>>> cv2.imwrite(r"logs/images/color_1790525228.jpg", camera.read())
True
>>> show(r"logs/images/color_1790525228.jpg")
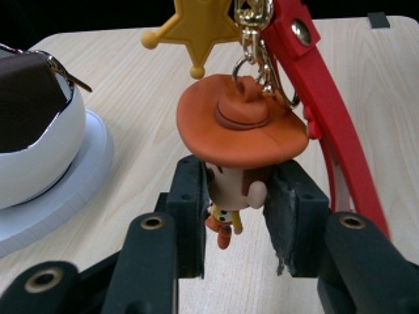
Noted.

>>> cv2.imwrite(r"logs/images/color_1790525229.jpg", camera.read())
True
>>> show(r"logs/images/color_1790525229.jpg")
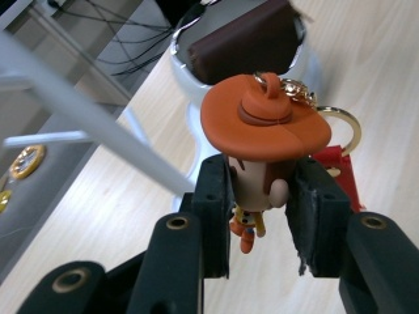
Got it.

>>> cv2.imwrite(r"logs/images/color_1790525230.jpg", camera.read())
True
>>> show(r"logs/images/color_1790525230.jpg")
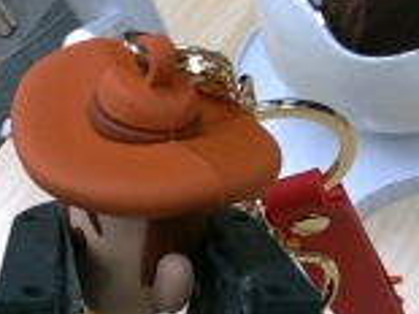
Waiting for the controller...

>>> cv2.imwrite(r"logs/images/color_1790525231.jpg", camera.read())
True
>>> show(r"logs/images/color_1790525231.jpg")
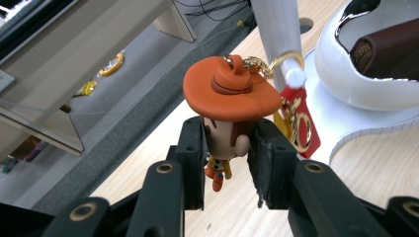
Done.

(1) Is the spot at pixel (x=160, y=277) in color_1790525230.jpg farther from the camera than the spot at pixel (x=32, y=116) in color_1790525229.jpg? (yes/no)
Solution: no
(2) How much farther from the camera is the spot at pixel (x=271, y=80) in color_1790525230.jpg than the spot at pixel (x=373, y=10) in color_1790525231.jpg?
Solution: 162 millimeters
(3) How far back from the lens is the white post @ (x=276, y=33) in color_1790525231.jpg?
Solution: 107 millimeters
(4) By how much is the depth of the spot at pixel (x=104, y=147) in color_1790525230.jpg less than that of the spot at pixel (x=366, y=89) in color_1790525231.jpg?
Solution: 129 millimeters
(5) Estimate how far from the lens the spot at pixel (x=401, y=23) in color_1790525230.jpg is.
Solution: 262 millimeters
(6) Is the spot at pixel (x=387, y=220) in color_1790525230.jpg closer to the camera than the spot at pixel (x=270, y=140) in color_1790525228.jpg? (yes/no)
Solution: no
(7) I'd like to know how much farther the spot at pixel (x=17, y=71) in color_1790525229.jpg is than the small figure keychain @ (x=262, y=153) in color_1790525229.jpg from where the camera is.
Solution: 76 millimeters
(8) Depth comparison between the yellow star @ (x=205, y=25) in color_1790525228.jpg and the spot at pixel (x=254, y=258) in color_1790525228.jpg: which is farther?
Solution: the spot at pixel (x=254, y=258) in color_1790525228.jpg
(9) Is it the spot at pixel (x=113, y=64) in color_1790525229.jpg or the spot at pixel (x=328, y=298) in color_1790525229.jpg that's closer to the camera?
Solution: the spot at pixel (x=328, y=298) in color_1790525229.jpg
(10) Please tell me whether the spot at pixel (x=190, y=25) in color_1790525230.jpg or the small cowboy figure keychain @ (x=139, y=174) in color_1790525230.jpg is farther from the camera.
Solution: the spot at pixel (x=190, y=25) in color_1790525230.jpg
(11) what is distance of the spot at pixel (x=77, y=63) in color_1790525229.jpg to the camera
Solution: 1623 millimeters
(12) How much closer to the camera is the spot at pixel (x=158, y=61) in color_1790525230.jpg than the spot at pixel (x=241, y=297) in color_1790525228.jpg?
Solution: 75 millimeters
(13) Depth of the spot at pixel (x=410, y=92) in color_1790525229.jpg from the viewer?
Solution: 238 millimeters
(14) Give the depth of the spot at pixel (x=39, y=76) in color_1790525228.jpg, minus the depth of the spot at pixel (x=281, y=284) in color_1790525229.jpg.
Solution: -28 millimeters
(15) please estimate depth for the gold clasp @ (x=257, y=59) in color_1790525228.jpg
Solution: 71 millimeters
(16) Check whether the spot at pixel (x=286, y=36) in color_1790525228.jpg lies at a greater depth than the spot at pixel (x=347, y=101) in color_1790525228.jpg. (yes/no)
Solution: no
